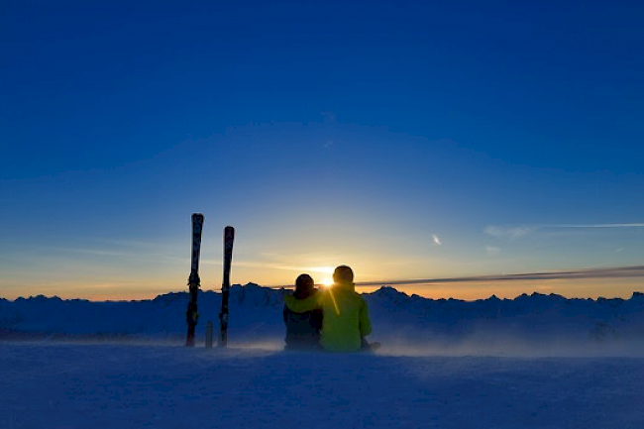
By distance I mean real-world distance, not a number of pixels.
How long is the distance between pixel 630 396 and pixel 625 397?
64 millimetres

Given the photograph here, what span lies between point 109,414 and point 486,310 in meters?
76.3

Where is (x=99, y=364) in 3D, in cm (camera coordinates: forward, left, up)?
(761, 281, -189)

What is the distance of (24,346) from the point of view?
30.1 ft

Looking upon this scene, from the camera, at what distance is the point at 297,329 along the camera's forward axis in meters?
11.4

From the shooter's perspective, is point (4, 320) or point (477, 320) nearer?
point (4, 320)

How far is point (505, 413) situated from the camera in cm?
546

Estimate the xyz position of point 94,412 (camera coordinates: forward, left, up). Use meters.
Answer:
(5.69, 2.15, -1.87)

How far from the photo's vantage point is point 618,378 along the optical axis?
21.0 ft

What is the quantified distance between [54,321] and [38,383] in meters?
65.6

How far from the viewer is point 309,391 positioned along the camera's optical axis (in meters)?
6.27

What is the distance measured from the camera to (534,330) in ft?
240

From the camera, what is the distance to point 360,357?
8250 millimetres

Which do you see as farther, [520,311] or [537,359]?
[520,311]

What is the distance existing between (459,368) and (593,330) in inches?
2932

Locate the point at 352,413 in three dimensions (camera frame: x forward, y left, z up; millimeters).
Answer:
(5570, -279, -1840)

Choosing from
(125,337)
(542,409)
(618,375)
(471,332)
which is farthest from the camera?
(471,332)

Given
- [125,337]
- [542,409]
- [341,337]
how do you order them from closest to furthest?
[542,409] → [341,337] → [125,337]

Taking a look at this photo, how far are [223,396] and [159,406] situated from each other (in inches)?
25.2

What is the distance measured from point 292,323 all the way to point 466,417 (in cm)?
633

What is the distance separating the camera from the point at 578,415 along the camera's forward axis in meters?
5.36

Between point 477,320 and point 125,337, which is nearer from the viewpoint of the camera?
point 125,337

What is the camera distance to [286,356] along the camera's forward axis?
323 inches
